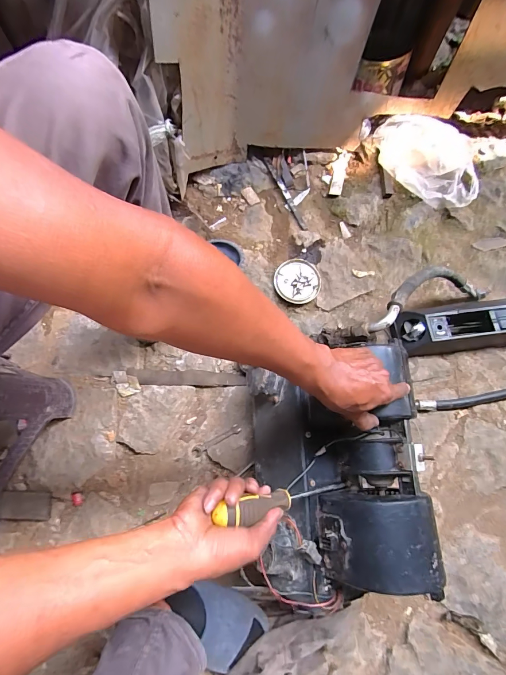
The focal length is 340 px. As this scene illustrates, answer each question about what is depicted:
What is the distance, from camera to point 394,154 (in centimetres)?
83.3

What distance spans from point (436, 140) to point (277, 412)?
2.354 ft

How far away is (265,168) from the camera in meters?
0.870

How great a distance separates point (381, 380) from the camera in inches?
16.21

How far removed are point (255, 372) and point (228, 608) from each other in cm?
40.4

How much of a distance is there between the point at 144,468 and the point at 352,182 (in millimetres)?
827

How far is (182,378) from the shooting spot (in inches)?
28.25

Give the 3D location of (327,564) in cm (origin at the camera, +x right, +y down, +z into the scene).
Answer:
(10.1, 30.7, 46.3)

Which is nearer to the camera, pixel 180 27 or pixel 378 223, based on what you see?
pixel 180 27

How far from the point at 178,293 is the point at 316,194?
28.15 inches

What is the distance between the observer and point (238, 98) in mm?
737

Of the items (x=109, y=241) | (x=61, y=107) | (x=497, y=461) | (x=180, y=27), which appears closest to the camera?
(x=109, y=241)

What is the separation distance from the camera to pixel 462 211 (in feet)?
2.726

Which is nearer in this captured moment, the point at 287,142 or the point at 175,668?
the point at 175,668

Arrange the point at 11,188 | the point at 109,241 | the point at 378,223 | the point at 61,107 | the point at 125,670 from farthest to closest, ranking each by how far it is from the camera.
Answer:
the point at 378,223, the point at 125,670, the point at 61,107, the point at 109,241, the point at 11,188

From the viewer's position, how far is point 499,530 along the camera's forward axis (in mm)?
667

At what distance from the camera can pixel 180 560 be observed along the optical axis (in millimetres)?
320

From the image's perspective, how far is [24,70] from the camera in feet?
0.824

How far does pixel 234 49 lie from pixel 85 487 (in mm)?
893

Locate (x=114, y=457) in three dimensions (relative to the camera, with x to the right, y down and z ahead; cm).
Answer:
(-27.4, 23.8, 67.7)

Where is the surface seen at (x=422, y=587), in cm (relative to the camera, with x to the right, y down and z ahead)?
(20.1, 29.6, 40.5)

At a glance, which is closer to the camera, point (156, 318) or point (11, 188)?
point (11, 188)

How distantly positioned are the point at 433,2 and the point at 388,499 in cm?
110.7
